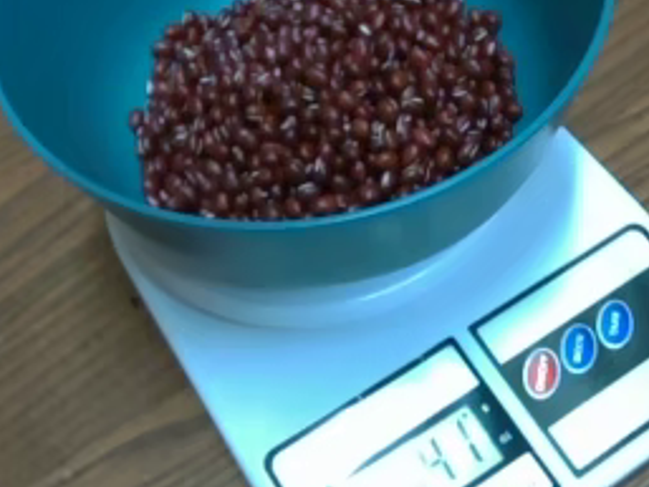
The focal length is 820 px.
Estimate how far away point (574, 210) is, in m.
0.272
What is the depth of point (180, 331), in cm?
25.7
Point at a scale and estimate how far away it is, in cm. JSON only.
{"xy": [440, 397], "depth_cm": 24.6}
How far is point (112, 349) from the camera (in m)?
0.280
